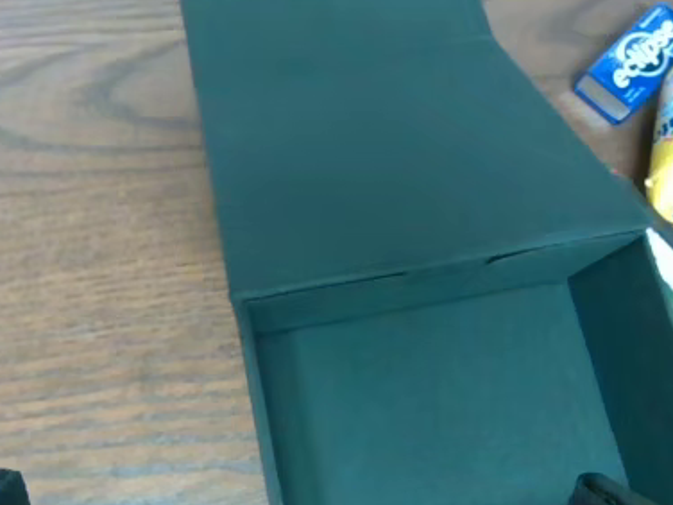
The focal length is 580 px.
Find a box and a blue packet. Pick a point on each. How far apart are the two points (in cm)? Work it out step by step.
Box: at (469, 368), depth ≈ 33.5 cm
Blue packet: at (620, 81), depth ≈ 36.3 cm
Difference in the image plane ≈ 20.5 cm
Depth difference = 36.3 − 33.5 = 2.8 cm
Distance = √(difference in the image plane² + depth difference²) = √(20.5² + 2.8²) = 20.7 cm
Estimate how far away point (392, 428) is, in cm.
32.5
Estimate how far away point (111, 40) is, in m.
0.381
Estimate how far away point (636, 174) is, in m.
0.369
